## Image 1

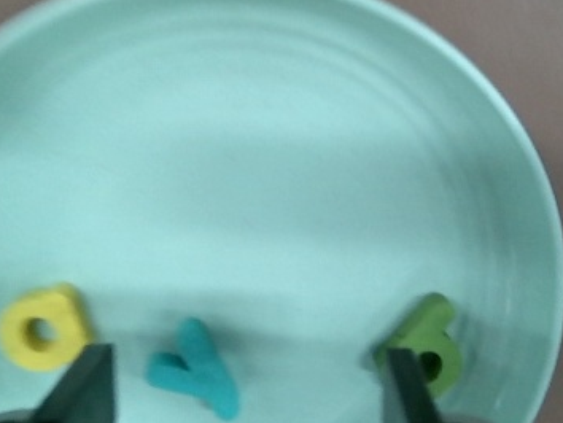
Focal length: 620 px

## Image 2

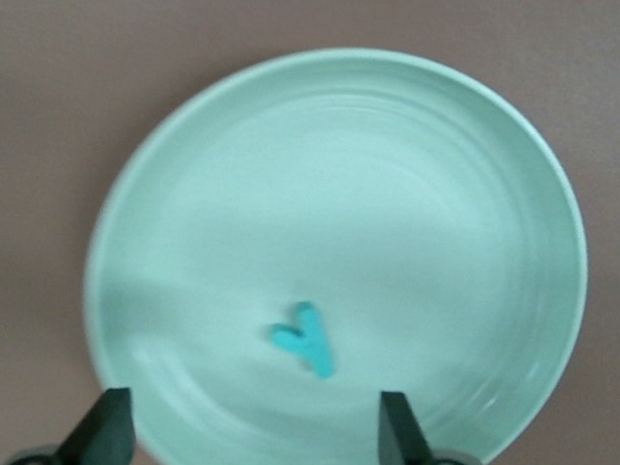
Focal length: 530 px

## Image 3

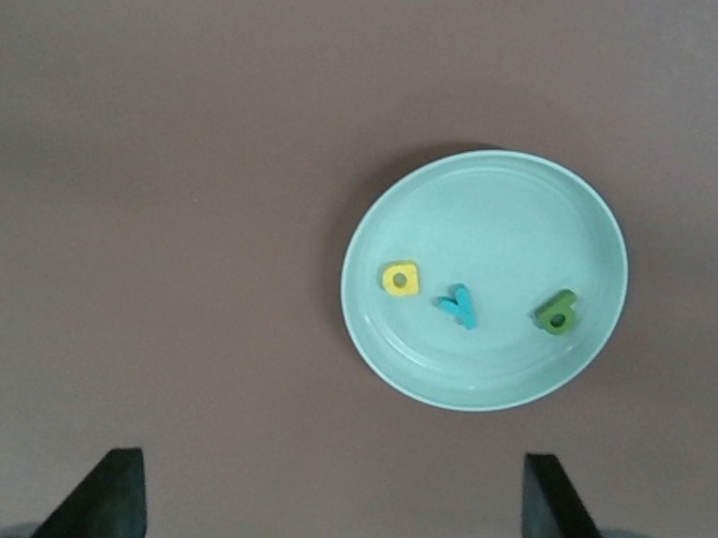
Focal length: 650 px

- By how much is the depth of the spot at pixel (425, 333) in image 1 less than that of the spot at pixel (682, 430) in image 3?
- 32.0 centimeters
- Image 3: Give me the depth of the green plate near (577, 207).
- 43.2 centimeters
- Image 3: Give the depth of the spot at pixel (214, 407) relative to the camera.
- 51.5 centimeters
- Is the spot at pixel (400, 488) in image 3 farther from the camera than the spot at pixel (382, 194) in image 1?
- yes
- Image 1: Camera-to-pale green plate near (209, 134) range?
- 18.0 centimeters
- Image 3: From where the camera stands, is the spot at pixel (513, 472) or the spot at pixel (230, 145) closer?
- the spot at pixel (230, 145)
